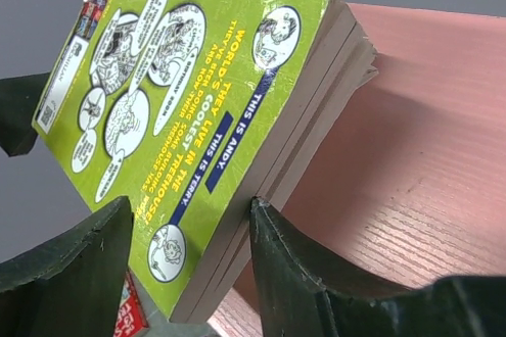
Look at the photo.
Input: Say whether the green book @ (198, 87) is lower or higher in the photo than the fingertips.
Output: Higher
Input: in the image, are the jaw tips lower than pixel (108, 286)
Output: No
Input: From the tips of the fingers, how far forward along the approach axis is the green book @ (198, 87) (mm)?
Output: 49 mm
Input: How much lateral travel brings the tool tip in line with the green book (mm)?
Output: Right by 3 mm
